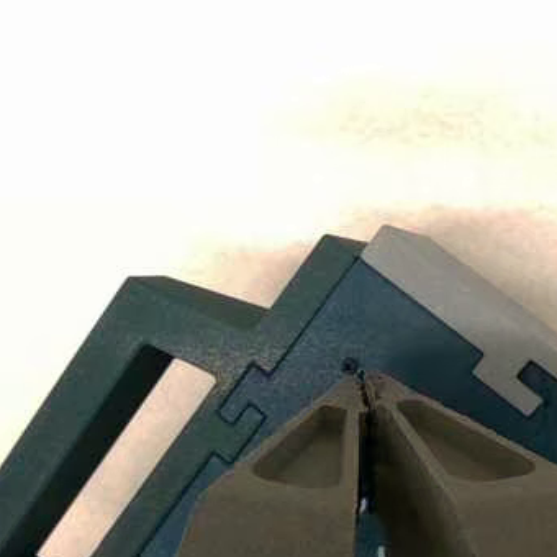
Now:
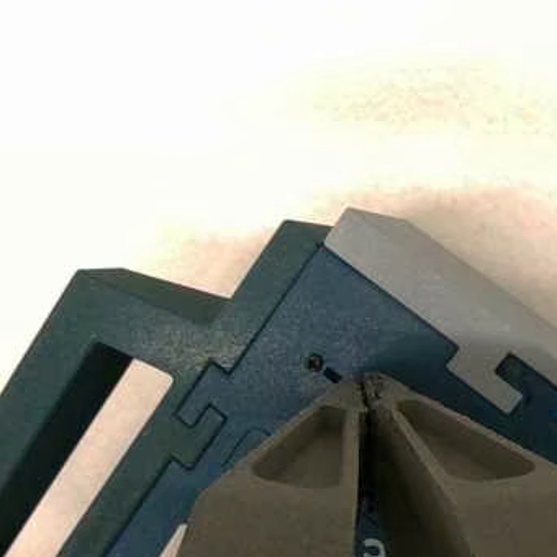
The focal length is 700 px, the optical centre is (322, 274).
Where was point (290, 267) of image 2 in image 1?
[329, 278]
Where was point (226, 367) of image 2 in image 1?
[267, 369]
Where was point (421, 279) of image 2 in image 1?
[450, 291]
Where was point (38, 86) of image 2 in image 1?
[77, 102]
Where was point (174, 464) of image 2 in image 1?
[215, 459]
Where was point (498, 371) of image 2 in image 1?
[520, 376]
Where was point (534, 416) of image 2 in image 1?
[552, 419]
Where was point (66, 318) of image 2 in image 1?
[115, 321]
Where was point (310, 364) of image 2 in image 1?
[345, 367]
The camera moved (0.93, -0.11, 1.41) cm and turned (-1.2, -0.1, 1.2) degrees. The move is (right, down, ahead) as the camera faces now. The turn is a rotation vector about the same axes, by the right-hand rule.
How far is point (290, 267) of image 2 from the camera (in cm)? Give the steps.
Match in image 1: (329, 278)
Lens distortion: small
With the camera's turn undone = (329, 278) rotated by (1.2, 0.1, -1.2) degrees = (330, 263)
Disparity in x = 330 - 290 = 40 px
Pixels from centre = 330 - 322 = 8 px
Depth = (focal length × move right - pixels from centre × move ahead) / disparity = (700 × 0.93 - 8 × 1.41) / 40 = (651 - 11.28) / 40 = 639.72 / 40 = 16.0 cm
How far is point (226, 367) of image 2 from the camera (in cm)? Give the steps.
Match in image 1: (267, 369)
Lens distortion: small
With the camera's turn undone = (267, 369) rotated by (1.2, 0.1, -1.2) degrees = (270, 355)
Disparity in x = 270 - 226 = 44 px
Pixels from centre = 270 - 322 = -52 px
Depth = (focal length × move right - pixels from centre × move ahead) / disparity = (700 × 0.93 - (-52) × 1.41) / 44 = (651 - (-73.32)) / 44 = 724.32 / 44 = 16.5 cm
